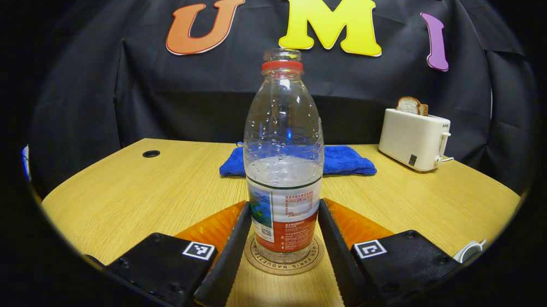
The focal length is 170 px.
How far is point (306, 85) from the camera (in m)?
0.46
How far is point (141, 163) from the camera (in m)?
0.30
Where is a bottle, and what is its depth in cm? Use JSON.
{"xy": [284, 144], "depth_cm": 10.5}
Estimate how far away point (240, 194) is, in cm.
26.2
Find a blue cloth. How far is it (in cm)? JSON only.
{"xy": [345, 163], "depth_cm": 34.6}
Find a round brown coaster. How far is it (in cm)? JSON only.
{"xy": [250, 250], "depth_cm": 13.9}
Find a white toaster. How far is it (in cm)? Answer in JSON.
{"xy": [416, 134], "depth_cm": 34.3}
